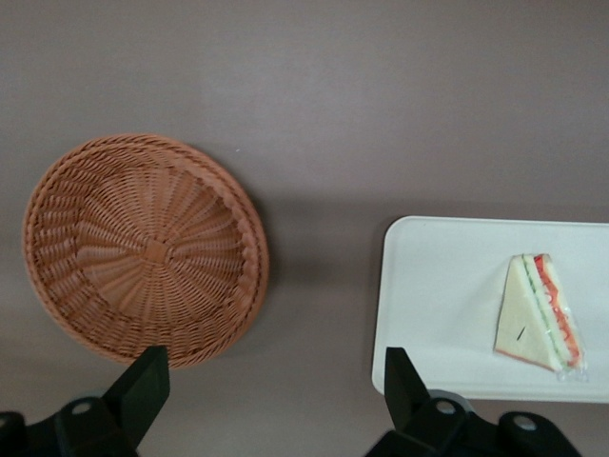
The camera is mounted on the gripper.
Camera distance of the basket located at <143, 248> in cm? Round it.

~48 centimeters.

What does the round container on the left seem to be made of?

It seems to be made of woven wicker.

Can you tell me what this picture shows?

An empty round wicker basket sits to the left of a white tray holding a wedge-shaped sandwich, with black gripper parts visible along the bottom edge.

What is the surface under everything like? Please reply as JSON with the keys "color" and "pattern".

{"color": "gray", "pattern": "plain"}

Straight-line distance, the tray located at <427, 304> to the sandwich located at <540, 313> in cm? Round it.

~13 centimeters.

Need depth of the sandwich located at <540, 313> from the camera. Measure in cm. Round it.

~45 centimeters.

